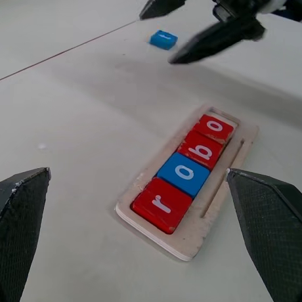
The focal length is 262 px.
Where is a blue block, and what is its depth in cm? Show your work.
Position in the image: (164, 39)
Edges: (151, 35), (175, 44)
Size in pixels = sqrt((175 - 151)^2 + (44 - 35)^2) = 26 px
Real size: about 3.5 cm
Distance = focal length * real size / size in pixels = 262 * 3.5 / 26 = 35.3 cm
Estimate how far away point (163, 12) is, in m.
0.288
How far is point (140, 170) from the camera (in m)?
0.205
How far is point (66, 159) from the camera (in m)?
0.202
